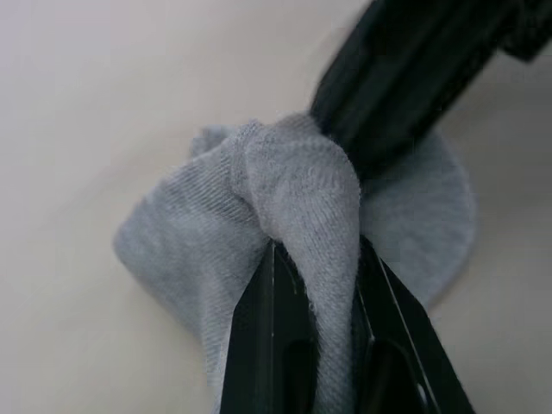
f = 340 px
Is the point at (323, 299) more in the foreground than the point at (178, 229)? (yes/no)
yes
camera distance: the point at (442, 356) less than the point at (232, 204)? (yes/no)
yes
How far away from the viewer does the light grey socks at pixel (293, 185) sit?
about 3.0 inches
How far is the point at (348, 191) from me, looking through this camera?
about 2.9 inches
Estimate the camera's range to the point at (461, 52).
about 3.1 inches
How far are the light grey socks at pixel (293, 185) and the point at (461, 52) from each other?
about 2.0 inches
